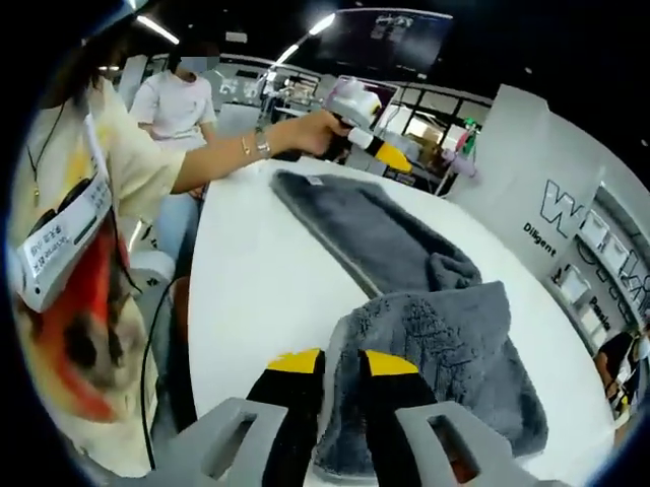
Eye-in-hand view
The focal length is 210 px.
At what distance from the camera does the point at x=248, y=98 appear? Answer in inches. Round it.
Roughly 174 in.
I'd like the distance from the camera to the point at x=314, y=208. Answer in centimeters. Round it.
Looks like 33 cm.
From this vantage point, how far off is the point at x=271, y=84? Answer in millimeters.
Approximately 4375 mm.
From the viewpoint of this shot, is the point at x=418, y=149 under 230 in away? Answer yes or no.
yes
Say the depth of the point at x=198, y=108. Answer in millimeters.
It's 619 mm away.
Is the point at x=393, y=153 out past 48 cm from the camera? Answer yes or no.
no
